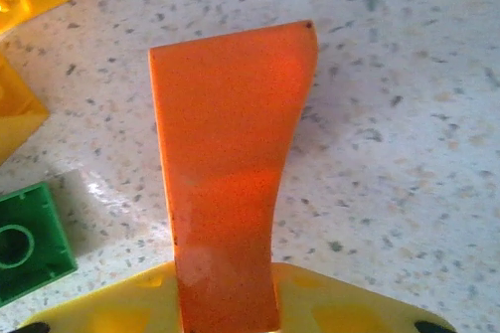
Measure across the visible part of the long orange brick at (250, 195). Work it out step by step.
Real span ≈ 6.1 cm
Edge pixels: (230, 34), (267, 331)
Span in pixels = √((267 − 230)² + (331 − 34)²) = 299 px
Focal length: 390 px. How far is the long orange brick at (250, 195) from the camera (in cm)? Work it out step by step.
Distance from the camera = focal length × real span / span in pixels = 390 × 6.1 / 299 = 8.0 cm
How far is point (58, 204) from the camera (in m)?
0.14
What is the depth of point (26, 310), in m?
0.15
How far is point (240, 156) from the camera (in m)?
0.08
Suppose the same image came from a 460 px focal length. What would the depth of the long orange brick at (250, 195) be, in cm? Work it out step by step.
Distance from the camera = focal length × real span / span in pixels = 460 × 6.1 / 299 = 9.4 cm
